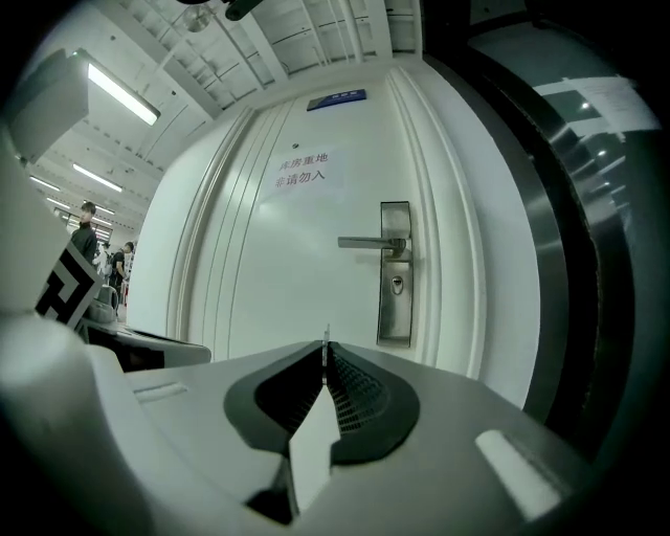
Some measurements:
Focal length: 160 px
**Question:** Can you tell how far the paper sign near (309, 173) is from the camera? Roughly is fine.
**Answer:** Approximately 47cm

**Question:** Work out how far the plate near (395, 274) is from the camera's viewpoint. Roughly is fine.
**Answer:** Approximately 32cm

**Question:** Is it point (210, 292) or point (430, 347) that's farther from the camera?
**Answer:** Point (210, 292)

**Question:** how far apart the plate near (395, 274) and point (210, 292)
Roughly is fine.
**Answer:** Approximately 60cm

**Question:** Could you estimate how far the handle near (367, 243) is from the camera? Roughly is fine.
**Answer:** Approximately 30cm

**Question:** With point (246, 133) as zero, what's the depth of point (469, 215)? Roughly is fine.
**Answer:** Approximately -43cm

